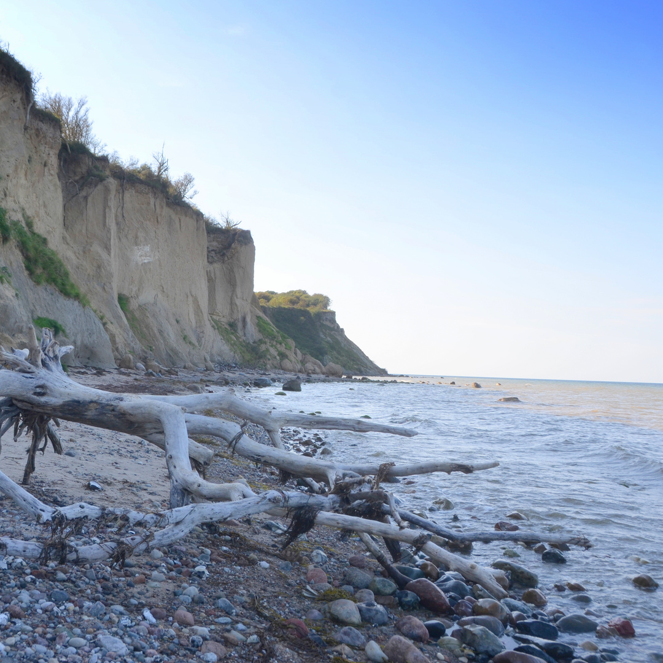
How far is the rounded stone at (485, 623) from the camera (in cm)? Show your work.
Edges: (457, 621), (503, 633)
Real size ≈ 29.8 cm
Size in pixels = √((503 − 457)² + (633 − 621)²) = 48 px
Focal length ≈ 520 px
Distance from the camera = focal length × real size ÷ size in pixels = 520 × 29.8 ÷ 48 = 322.8 cm
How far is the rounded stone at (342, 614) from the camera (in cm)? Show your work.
Edges: (328, 612), (359, 612)
Real size ≈ 18.5 cm
Size in pixels = 359 − 328 = 31 px
Distance from the camera = focal length × real size ÷ size in pixels = 520 × 18.5 ÷ 31 = 310.3 cm
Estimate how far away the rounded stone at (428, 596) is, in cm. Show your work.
Edges: (412, 580), (447, 613)
Real size ≈ 32.4 cm
Size in pixels = √((447 − 412)² + (613 − 580)²) = 48 px
Distance from the camera = focal length × real size ÷ size in pixels = 520 × 32.4 ÷ 48 = 351.0 cm
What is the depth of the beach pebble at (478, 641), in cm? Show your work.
Edges: (461, 627), (501, 652)
Real size ≈ 27.3 cm
Size in pixels = √((501 − 461)² + (652 − 627)²) = 47 px
Distance from the camera = focal length × real size ÷ size in pixels = 520 × 27.3 ÷ 47 = 302.0 cm
